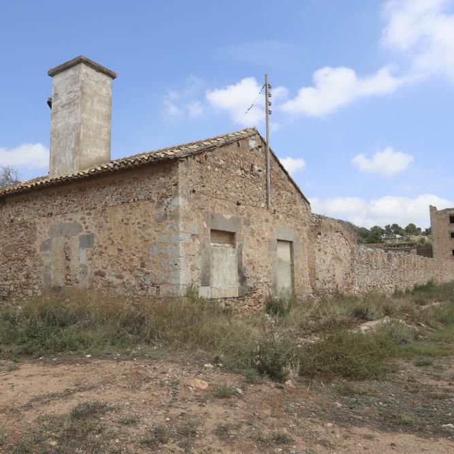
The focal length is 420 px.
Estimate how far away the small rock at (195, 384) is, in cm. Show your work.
Edges: (185, 382), (208, 385)
Real span ≈ 25.5 cm
Span in the image = √((208 - 185)² + (385 - 382)²) = 23 px
Distance = focal length × real span / span in the image = 420 × 25.5 / 23 = 465.7 cm
